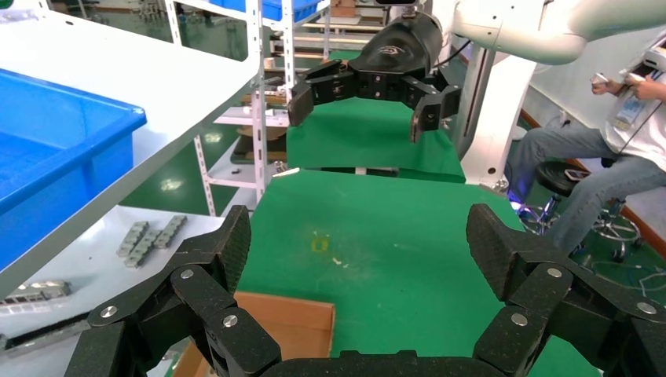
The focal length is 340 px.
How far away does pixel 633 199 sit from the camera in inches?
88.04

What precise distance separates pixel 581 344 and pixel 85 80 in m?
0.647

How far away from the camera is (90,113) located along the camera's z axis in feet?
1.160

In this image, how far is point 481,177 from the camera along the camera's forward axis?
6.495 ft

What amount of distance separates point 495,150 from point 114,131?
1.933m

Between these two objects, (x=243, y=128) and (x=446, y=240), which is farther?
(x=243, y=128)

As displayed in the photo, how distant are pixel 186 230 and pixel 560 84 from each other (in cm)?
343.0

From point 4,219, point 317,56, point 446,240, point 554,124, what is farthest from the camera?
point 554,124

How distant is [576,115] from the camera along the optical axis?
281.4cm

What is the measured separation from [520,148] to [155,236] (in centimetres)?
200.6

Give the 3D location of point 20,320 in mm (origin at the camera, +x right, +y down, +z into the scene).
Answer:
(-600, 246, 650)

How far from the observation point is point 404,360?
0.071 meters

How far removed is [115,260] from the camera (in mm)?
779

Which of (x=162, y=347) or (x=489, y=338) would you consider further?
(x=162, y=347)

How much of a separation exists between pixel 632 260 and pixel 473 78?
4.794 ft

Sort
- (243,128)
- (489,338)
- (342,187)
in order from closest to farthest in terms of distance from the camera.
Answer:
(489,338)
(342,187)
(243,128)

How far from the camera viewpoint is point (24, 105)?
0.361m

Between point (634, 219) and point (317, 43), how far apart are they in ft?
8.051

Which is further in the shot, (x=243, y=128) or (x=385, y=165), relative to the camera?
(x=243, y=128)

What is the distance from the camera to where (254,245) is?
669mm

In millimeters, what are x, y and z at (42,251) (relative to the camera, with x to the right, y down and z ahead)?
(-229, 46, 265)

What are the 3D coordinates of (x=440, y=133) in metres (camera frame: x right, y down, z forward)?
(0.422, -0.232, 1.345)

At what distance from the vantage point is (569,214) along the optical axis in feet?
5.115
